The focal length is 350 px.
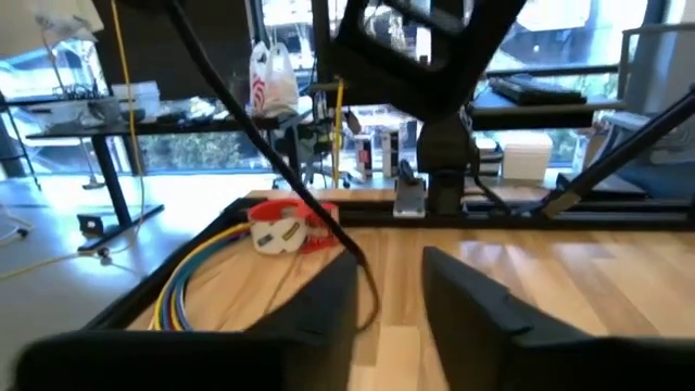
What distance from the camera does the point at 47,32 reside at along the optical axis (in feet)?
9.877

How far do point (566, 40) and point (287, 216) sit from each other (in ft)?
10.776

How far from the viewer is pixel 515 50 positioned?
293.5cm

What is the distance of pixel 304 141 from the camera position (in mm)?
2807

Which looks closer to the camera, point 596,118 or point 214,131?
point 596,118

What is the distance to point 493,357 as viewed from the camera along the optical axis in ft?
0.202

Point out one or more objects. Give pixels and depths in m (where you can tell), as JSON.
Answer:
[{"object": "cord", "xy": [285, 166]}, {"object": "red-and-white roll", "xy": [285, 230], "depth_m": 0.496}]

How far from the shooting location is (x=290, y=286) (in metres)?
0.434

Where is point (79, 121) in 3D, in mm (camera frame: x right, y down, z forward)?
(-1689, -485, 2165)

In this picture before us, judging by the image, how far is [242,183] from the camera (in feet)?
11.319

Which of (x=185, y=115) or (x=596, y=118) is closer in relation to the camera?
(x=596, y=118)

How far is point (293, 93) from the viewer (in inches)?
80.77

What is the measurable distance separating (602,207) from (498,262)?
22.4 centimetres

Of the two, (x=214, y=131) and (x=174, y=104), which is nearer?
(x=214, y=131)

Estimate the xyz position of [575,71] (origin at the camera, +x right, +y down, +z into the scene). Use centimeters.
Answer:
(186.0, -105.8, 288.1)

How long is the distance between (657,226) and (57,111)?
2.800 metres

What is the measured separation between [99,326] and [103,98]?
247.6cm

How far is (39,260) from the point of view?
2.278 meters
